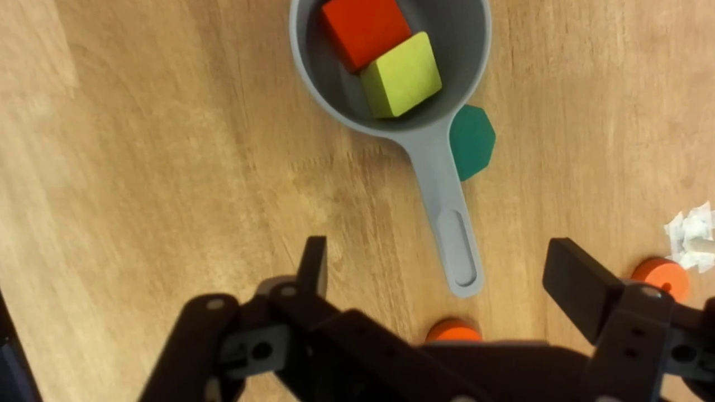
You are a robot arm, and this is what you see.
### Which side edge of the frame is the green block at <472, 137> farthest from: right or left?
left

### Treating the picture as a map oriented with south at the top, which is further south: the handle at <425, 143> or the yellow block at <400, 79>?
the yellow block

